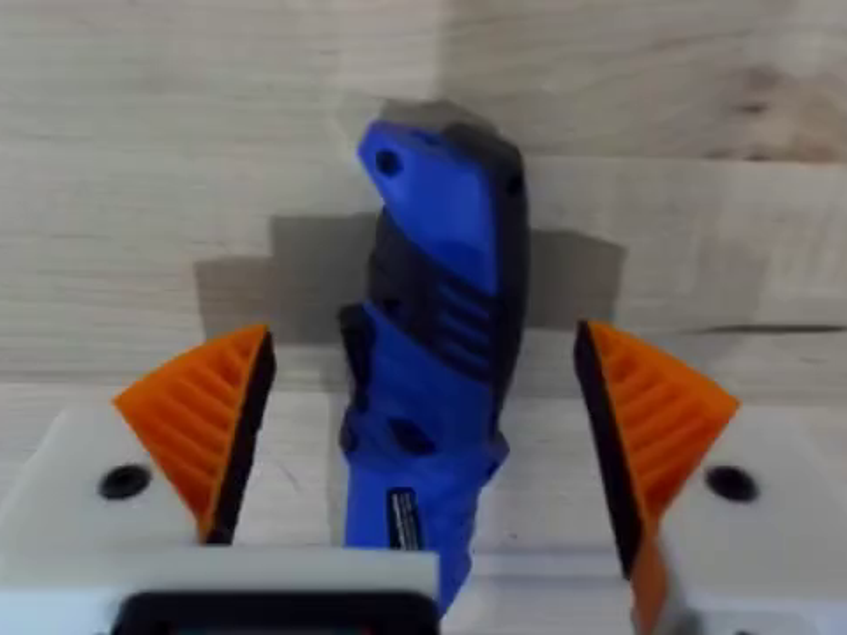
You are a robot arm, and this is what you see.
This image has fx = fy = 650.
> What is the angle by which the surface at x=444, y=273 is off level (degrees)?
5°
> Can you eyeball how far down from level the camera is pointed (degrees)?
59°
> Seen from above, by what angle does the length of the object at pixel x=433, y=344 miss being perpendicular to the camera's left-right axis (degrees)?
4°
